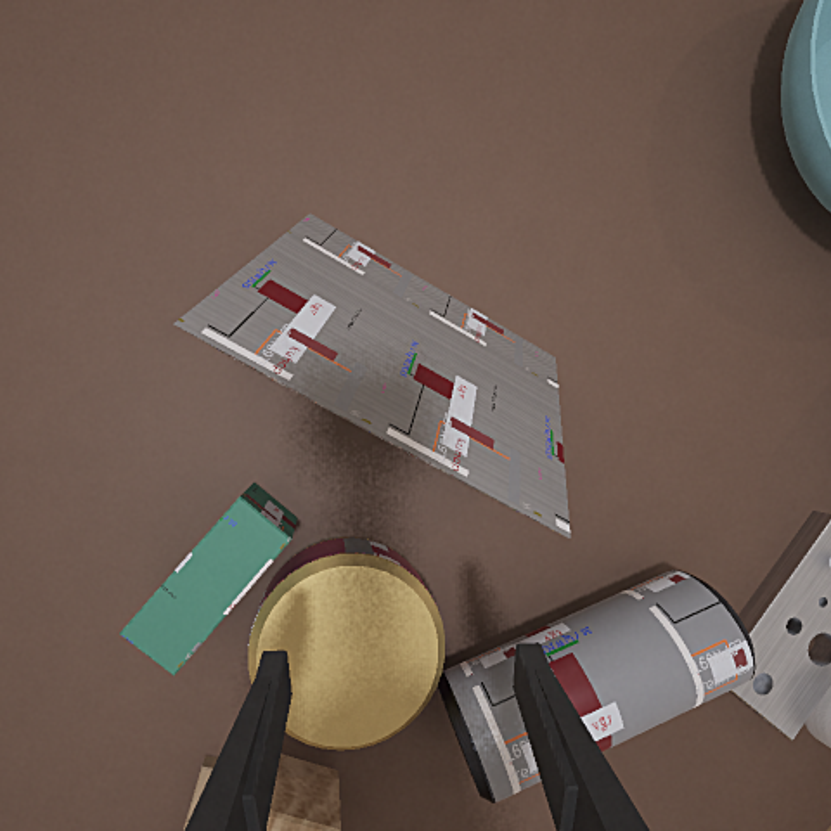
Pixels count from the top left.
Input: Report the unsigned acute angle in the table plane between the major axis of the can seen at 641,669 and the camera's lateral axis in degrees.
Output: 20°.
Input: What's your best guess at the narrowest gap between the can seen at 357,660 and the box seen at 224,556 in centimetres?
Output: 0.9 centimeters.
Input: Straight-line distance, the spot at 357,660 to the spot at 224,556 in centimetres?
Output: 7.2 centimeters.
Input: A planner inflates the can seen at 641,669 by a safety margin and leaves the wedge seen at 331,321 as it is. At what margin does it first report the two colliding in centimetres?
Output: 6.5 centimeters.
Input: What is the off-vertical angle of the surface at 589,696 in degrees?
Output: 68°.
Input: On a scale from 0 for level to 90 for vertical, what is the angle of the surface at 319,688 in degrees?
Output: 0°.
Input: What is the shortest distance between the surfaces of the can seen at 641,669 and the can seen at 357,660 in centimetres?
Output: 0.4 centimeters.
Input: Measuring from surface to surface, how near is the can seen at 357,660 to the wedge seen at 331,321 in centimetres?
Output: 4.5 centimeters.
